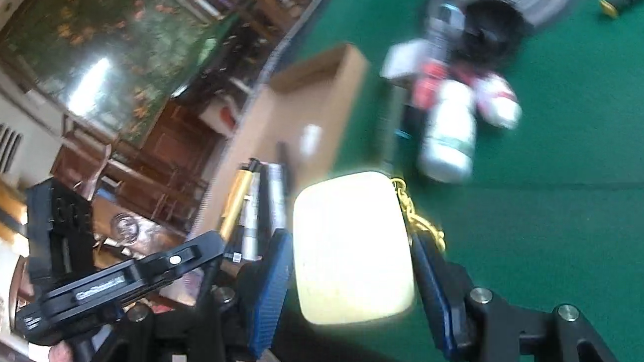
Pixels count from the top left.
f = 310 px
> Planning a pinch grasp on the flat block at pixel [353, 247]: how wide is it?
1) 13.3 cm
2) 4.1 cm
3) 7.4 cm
2
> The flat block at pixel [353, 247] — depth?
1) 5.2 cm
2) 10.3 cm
2
